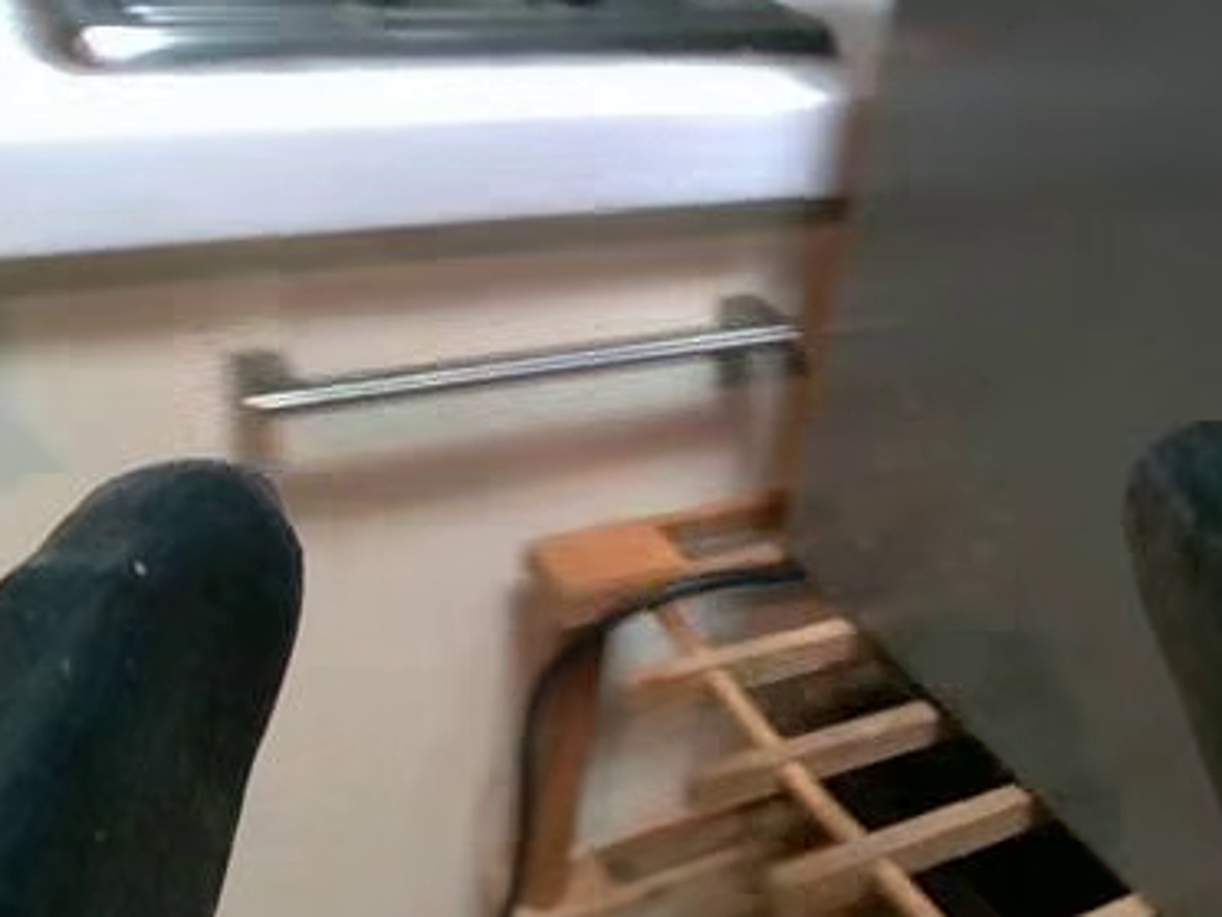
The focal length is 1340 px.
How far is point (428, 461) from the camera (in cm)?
44.6
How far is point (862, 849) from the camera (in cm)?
37.3
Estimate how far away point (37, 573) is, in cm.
7.6
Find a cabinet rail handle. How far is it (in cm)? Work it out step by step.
Position in the image: (750, 327)
Endpoints: (238, 387), (797, 328)
Size in the image = √((797 - 238)² + (387 - 328)²) = 562 px
True size ≈ 19.3 cm
Depth = focal length · true size / size in the image = 1340 · 19.3 / 562 = 46.0 cm
